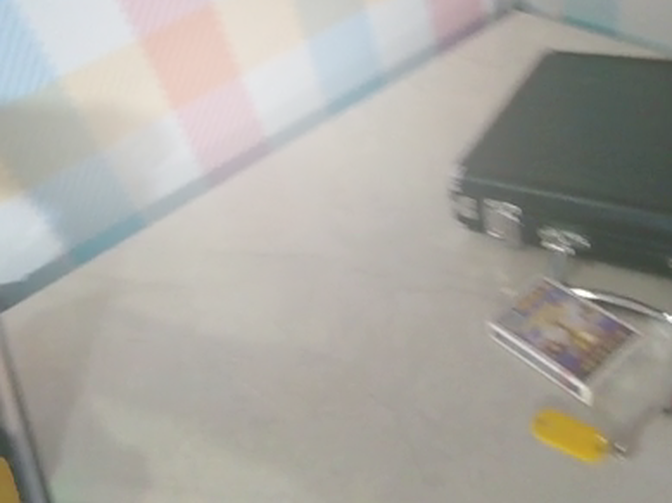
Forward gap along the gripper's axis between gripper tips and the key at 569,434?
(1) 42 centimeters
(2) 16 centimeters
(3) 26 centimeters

(3) 26 centimeters

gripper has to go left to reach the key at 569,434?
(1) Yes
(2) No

(2) No

